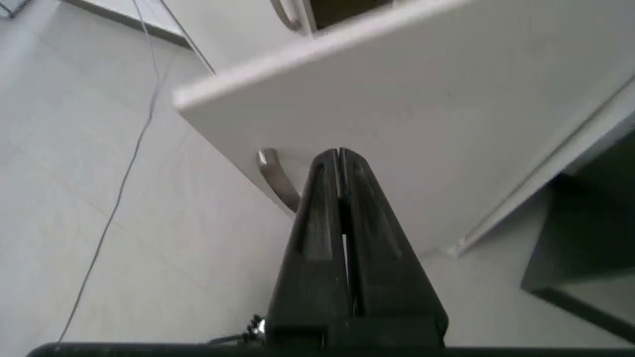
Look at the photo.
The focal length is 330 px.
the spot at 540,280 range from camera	720 millimeters
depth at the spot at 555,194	871 millimeters
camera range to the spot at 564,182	845 millimeters
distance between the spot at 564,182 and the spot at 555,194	42 millimeters
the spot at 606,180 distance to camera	653 millimeters
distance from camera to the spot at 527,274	789 millimeters
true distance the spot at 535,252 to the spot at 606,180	241 millimeters
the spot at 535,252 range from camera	806 millimeters
